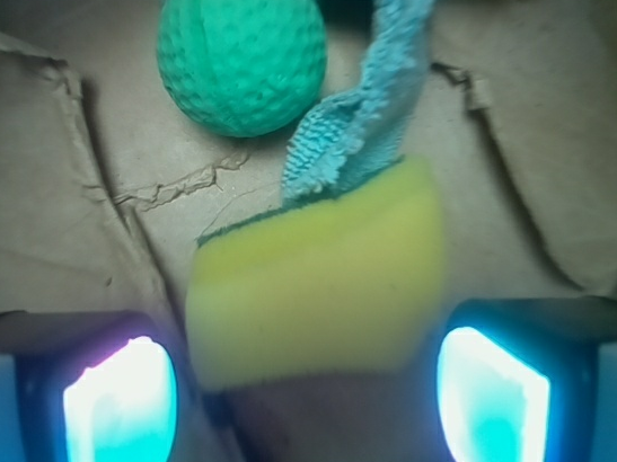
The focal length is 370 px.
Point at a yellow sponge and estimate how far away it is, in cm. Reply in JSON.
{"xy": [309, 258], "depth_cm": 9.2}
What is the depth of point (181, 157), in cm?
10.4
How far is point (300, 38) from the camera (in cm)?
7.4
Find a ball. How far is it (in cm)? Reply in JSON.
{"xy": [241, 36], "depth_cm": 7.0}
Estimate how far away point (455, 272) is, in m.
0.10
